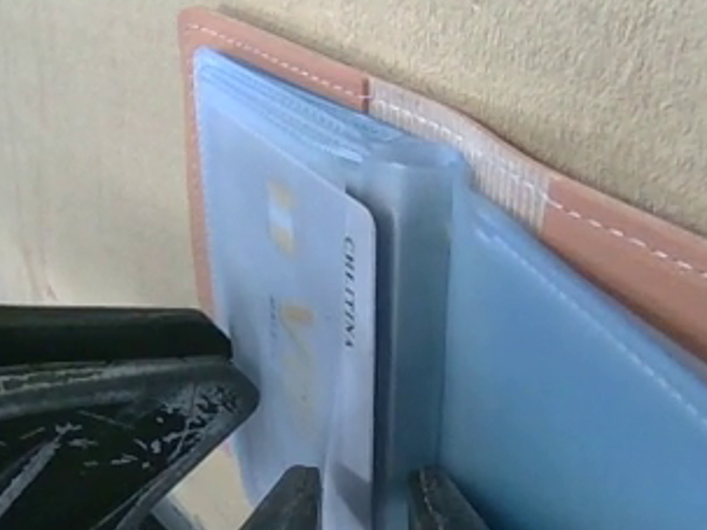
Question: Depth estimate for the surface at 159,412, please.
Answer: 15.8 cm

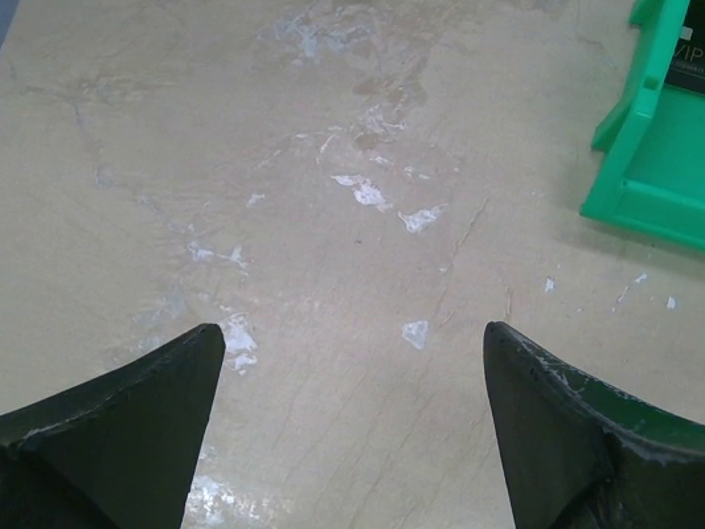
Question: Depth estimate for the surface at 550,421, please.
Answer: 9.2 cm

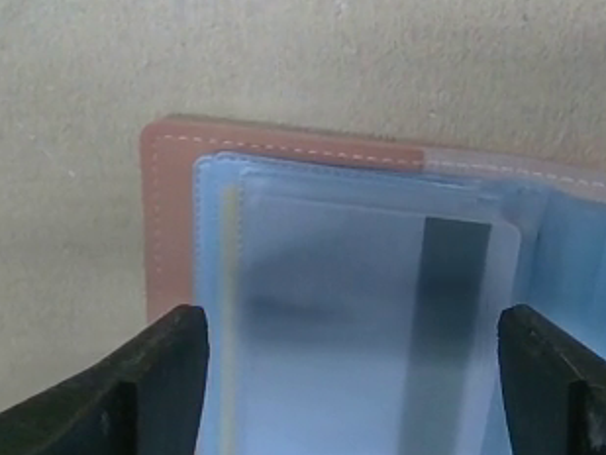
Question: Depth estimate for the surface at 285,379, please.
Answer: 17.3 cm

